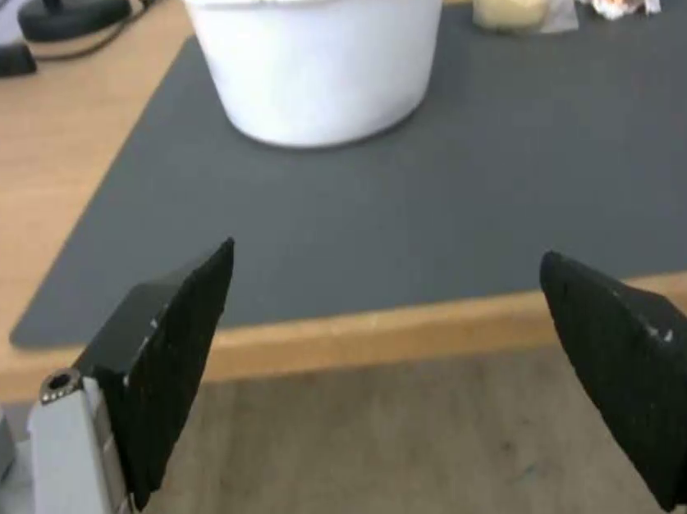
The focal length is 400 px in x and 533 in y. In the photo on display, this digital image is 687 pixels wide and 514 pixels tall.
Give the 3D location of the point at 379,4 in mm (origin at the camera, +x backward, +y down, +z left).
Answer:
(-258, -122, -23)

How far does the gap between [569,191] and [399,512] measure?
84.4 cm

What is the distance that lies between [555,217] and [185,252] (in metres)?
0.233

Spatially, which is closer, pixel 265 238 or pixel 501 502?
pixel 265 238

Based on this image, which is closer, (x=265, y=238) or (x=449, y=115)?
(x=265, y=238)

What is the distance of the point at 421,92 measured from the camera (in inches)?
13.27

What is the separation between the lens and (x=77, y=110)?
1.355ft

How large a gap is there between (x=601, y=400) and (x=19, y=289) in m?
0.312

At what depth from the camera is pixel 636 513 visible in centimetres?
90.0

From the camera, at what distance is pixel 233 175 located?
1.005 feet

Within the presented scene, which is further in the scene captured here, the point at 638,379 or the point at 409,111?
the point at 409,111

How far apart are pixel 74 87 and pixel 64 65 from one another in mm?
70

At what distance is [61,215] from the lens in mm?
300

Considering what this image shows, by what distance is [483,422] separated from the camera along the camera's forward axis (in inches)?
42.12

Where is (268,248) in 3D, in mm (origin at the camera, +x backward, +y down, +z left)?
(-251, -4, 46)

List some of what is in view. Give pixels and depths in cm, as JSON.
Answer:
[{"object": "bowl", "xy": [315, 50], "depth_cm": 26.4}]

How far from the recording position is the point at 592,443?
1006 millimetres

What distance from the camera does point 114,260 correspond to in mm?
258
